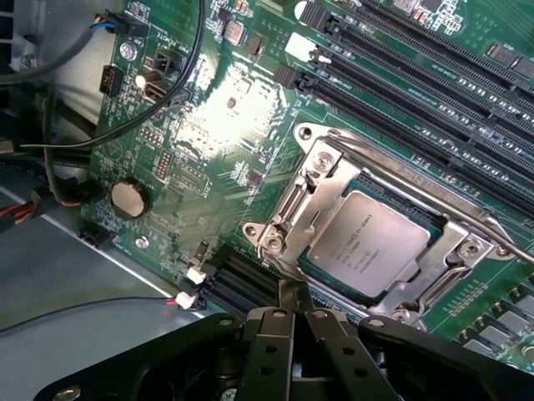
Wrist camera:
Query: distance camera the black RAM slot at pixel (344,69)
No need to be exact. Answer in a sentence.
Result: From the viewpoint of this photo, the black RAM slot at pixel (344,69) is 123 millimetres away.
